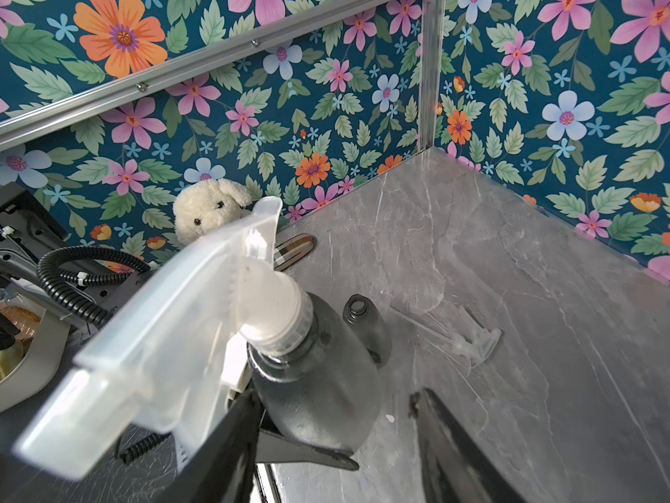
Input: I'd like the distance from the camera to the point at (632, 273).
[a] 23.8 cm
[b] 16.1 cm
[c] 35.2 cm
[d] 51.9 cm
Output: [d] 51.9 cm
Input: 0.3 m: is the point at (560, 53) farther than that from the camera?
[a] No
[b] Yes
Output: [b] Yes
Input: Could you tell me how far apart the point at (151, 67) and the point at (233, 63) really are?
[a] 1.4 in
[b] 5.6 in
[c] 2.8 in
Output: [b] 5.6 in
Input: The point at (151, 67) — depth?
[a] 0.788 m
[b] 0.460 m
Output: [b] 0.460 m
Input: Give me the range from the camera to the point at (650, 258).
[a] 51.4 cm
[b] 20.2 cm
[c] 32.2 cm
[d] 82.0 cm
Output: [a] 51.4 cm
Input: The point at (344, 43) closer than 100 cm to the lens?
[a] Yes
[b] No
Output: [a] Yes
